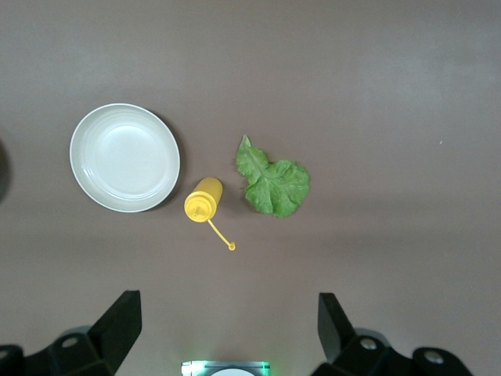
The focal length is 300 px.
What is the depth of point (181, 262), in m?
0.62
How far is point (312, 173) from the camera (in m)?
0.58
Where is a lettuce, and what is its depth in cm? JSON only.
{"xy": [277, 189], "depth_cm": 57.4}
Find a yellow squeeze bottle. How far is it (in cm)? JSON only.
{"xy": [200, 204], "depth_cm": 43.5}
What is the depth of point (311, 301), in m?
0.64
